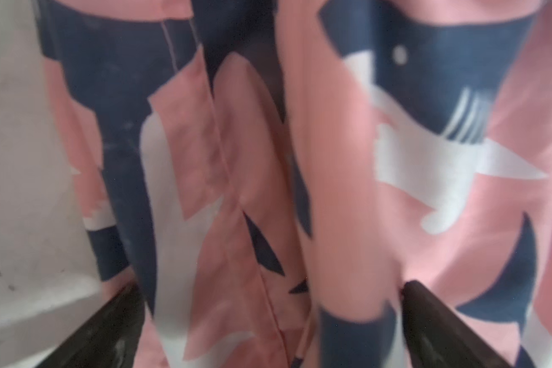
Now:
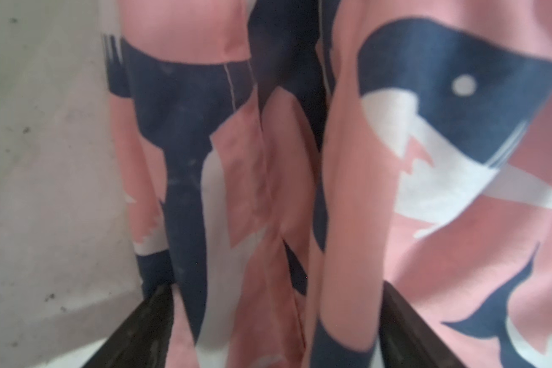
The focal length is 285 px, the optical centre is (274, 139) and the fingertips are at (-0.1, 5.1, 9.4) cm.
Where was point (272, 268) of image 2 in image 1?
[232, 242]
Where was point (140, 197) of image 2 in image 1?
[85, 168]
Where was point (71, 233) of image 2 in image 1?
[14, 208]
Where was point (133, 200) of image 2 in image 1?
[78, 171]
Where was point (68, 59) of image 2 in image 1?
out of view
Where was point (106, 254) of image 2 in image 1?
[55, 231]
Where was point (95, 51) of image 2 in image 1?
[25, 13]
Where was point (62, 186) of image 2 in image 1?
[0, 159]
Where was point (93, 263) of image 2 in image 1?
[41, 239]
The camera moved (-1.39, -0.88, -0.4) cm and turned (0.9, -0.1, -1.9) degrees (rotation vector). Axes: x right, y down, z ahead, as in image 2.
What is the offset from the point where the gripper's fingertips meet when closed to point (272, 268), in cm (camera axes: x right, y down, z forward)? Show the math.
Match in image 1: (232, 242)
Lens distortion: small
Corrected for the turn = (232, 242) rotated by (-0.9, 0.1, 1.9) degrees = (229, 246)
Shift in x = 229 − 272 = -43 px
Pixels from centre = 229 − 274 = -45 px
Depth = (focal length × move right − pixels from centre × move ahead) / shift = (285 × (-1.39) − (-45) × (-0.4)) / (-43) = (-396.15 − 18) / (-43) = -414.15 / (-43) = 9.6 cm
Right of the camera ≈ -0.1 cm
Down from the camera ≈ 4.1 cm
Offset = (right, down, depth) − fingertips = (-0.1, 4.1, 9.6) − (-0.1, 5.1, 9.4) = (0.0, -1.0, 0.2) cm
Would closing now pinch that exact spot? maybe
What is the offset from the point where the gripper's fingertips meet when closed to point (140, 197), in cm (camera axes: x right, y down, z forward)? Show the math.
Match in image 1: (85, 168)
Lens distortion: small
Corrected for the turn = (85, 168) rotated by (-0.9, 0.1, 1.9) degrees = (84, 166)
Shift in x = 84 − 140 = -56 px
Pixels from centre = 84 − 274 = -190 px
Depth = (focal length × move right − pixels from centre × move ahead) / shift = (285 × (-1.39) − (-190) × (-0.4)) / (-56) = (-396.15 − 76) / (-56) = -472.15 / (-56) = 8.4 cm
Right of the camera = (x − centre x) × depth / focal length = (140 − 274) × 8.4 / 285 = -3.9 cm
Down from the camera = (y − centre y) × depth / focal length = (197 − 139) × 8.4 / 285 = 1.7 cm
Offset = (right, down, depth) − fingertips = (-3.9, 1.7, 8.4) − (-0.1, 5.1, 9.4) = (-3.8, -3.4, -1.0) cm
Would closing now pinch that exact spot? no
